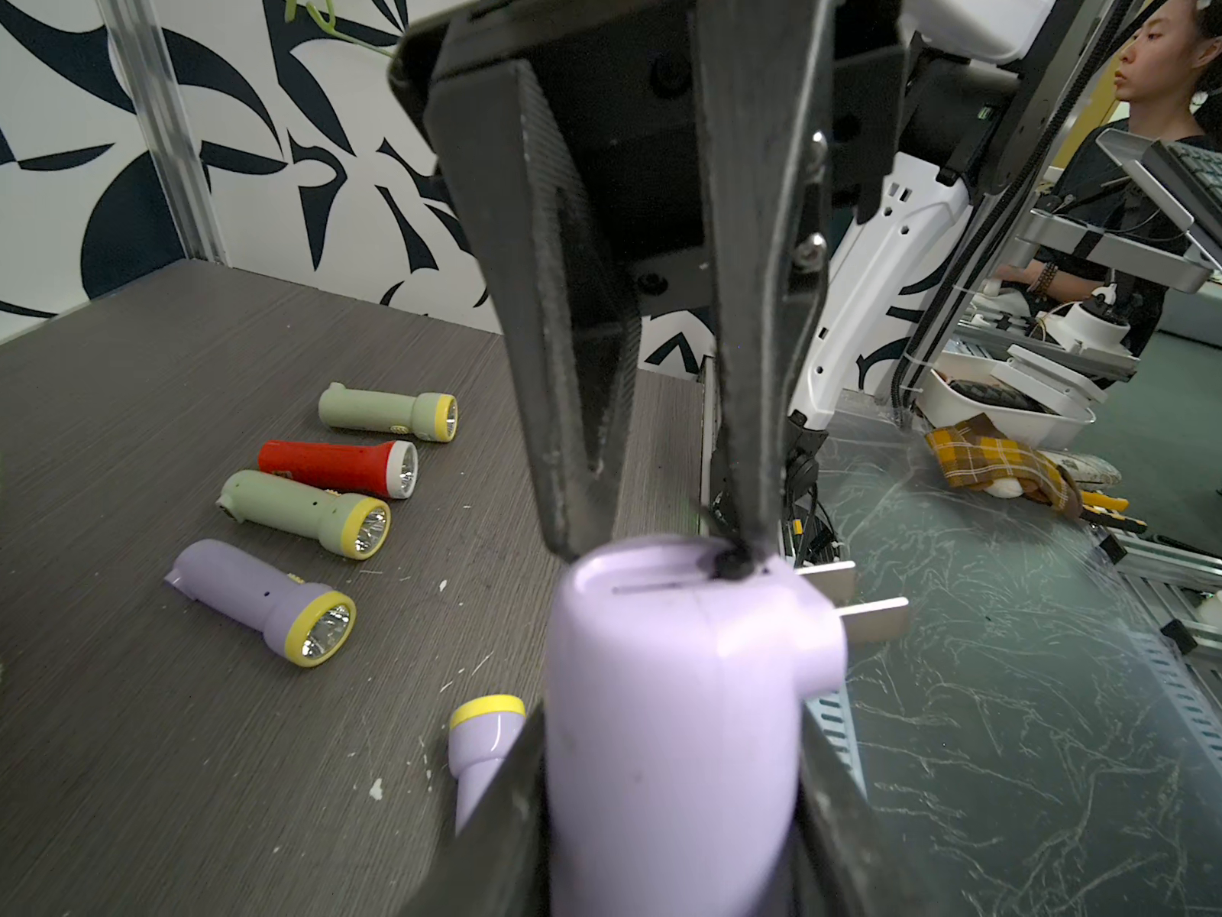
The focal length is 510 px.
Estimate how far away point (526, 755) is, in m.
0.079
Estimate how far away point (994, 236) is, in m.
0.643
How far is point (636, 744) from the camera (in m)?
0.061
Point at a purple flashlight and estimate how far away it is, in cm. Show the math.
Location: (303, 616)
Edges: (184, 550), (342, 642)
Apparent size = √((342 − 184)² + (642 − 550)²) = 183 px
Real size ≈ 12.2 cm
Distance = focal length × real size ÷ apparent size = 510 × 12.2 ÷ 183 = 34.0 cm
